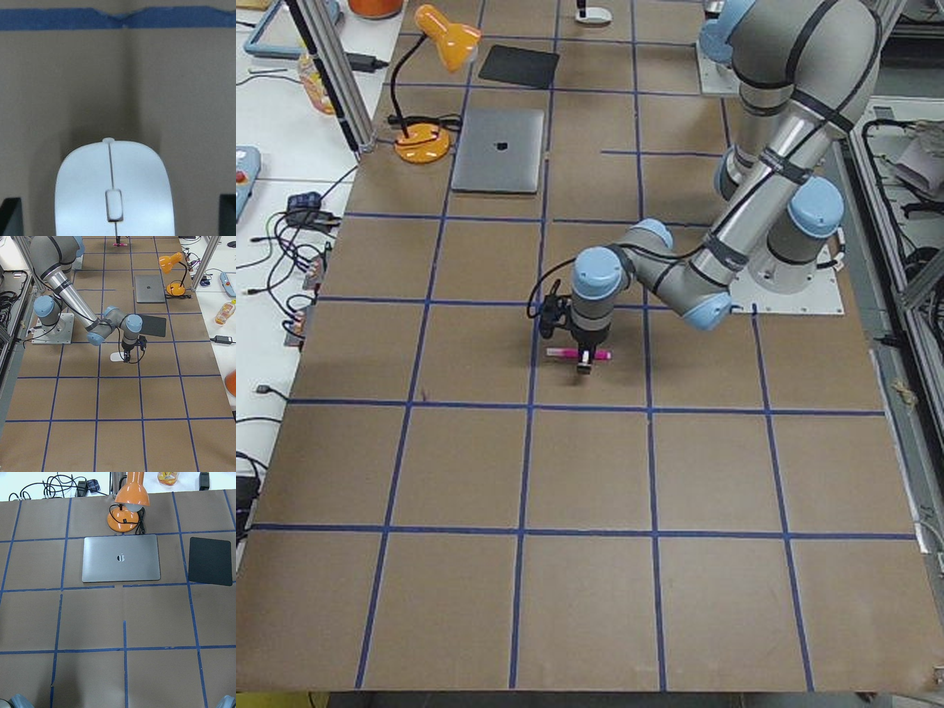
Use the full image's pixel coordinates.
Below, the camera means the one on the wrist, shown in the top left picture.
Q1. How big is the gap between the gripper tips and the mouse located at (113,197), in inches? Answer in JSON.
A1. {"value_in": 0.5}

